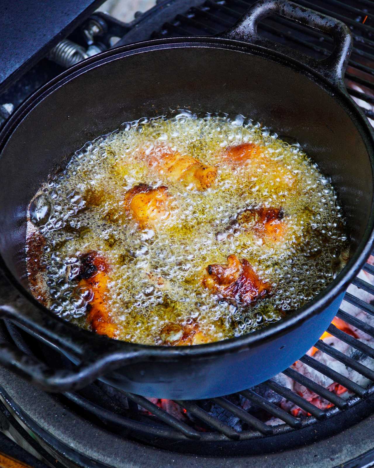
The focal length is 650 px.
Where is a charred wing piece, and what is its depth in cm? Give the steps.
Location: (98, 292)
Endpoints: (90, 251), (104, 334)
Span in pixels = √((104 − 90)² + (334 − 251)²) = 84 px
True span ≈ 6.0 cm
Distance = focal length × true span ÷ span in pixels = 650 × 6.0 ÷ 84 = 46.4 cm
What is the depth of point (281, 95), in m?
0.52
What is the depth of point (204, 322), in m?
0.45
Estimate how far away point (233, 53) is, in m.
0.51
